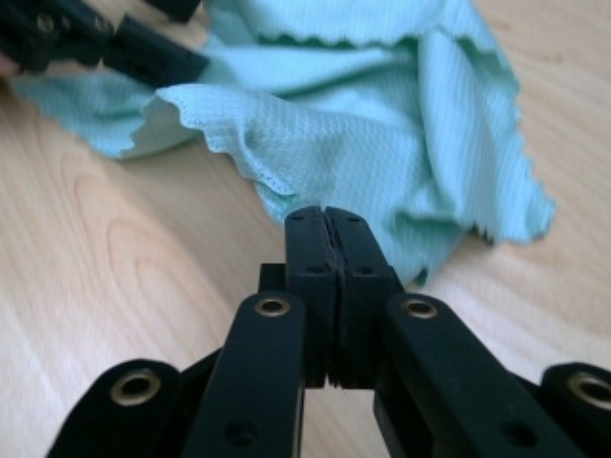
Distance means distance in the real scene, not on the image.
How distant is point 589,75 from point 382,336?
0.214 meters

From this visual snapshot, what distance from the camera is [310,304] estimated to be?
0.076 m

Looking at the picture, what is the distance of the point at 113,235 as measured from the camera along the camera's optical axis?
0.163 meters

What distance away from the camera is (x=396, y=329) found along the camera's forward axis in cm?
6.8

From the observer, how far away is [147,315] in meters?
0.148

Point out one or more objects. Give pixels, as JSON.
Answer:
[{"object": "cloth", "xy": [361, 115]}]

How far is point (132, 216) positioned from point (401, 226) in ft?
0.350

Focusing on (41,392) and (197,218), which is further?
(197,218)

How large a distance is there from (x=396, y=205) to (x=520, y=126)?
90mm

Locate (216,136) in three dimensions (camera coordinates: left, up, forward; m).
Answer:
(0.027, 0.028, 0.125)

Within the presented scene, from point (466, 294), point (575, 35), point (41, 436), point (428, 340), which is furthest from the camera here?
point (575, 35)

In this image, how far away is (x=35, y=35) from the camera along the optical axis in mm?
135

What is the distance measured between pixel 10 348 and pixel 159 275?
5.6 centimetres

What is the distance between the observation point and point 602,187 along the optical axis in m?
0.182

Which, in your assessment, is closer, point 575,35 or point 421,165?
point 421,165

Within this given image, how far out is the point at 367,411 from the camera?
0.136m

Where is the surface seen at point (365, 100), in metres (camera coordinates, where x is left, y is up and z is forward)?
(-0.027, 0.059, 0.192)

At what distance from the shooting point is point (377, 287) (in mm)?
76
